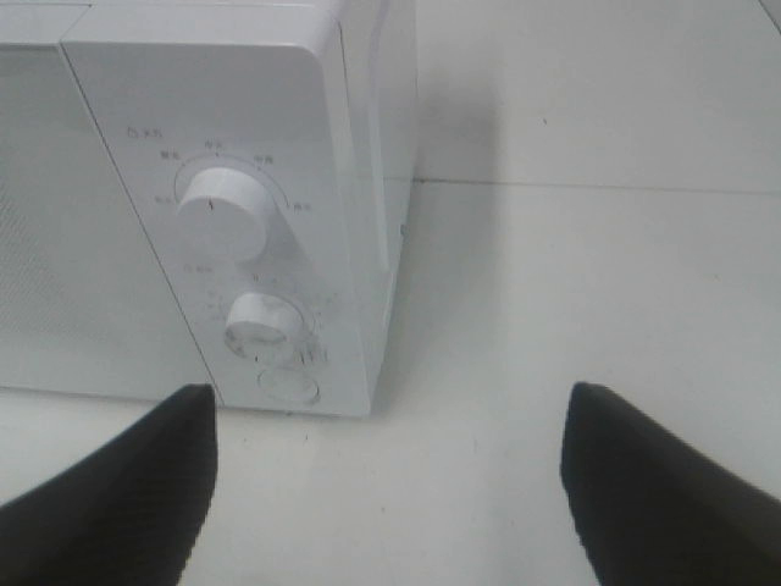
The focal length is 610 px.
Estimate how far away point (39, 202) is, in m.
0.275
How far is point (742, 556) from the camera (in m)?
0.067
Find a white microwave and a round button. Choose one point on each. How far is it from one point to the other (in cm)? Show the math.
White microwave: pixel (208, 158), depth ~ 24.4 cm
Round button: pixel (226, 210), depth ~ 24.0 cm
Difference in the image plane ~ 2.3 cm
Depth difference = 24.4 - 24.0 = 0.4 cm
Distance = sqrt(difference in the image plane**2 + depth difference**2) = sqrt(2.3**2 + 0.4**2) = 2.3 cm
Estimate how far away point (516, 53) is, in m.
0.716
